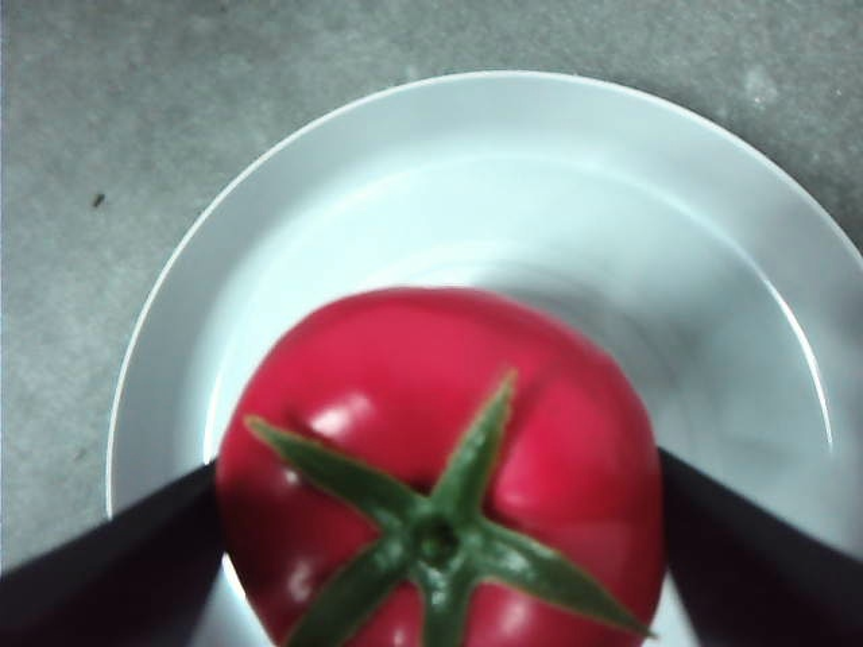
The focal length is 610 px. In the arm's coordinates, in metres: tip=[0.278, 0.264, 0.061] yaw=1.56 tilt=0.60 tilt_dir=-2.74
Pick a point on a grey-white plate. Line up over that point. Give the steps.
Grey-white plate: at (540, 177)
Spot straight below the gripper: (447, 467)
Error right in the picture ≈ 0.017 m
Error up in the picture ≈ 0.071 m
Picture right, in the arm's axes = (cos(yaw), sin(yaw)) = (cos(1.56), sin(1.56)) = (0.011, 1.000)
Picture up, in the arm's axes = (-sin(yaw), cos(yaw)) = (-1.000, 0.011)
Move = error right · picture right + error up · picture up = 0.017 · (0.011, 1.000) + 0.071 · (-1.000, 0.011) = (-0.071, 0.018) m
Goal = tip + move = (0.278, 0.264) + (-0.071, 0.018) = (0.207, 0.282) m
Distance to move = √((-0.071)² + 0.018²) = 0.073 m
Lined up to begin with (within 0.02 m)? 0.073 ≥ 0.02, so no
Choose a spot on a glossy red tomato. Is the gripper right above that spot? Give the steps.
Glossy red tomato: at (445, 419)
Spot straight below the gripper: (447, 467)
Error right in the picture ≈ 0.008 m
Error up in the picture ≈ 0.009 m
Picture right, in the arm's axes = (cos(yaw), sin(yaw)) = (cos(1.56), sin(1.56)) = (0.011, 1.000)
Picture up, in the arm's axes = (-sin(yaw), cos(yaw)) = (-1.000, 0.011)
Move = error right · picture right + error up · picture up = 0.008 · (0.011, 1.000) + 0.009 · (-1.000, 0.011) = (-0.009, 0.008) m
Goal = tip + move = (0.278, 0.264) + (-0.009, 0.008) = (0.269, 0.272) m
Distance to move = √((-0.009)² + 0.008²) = 0.012 m
Lined up (within 0.02 m)? 0.012 < 0.02, so yes
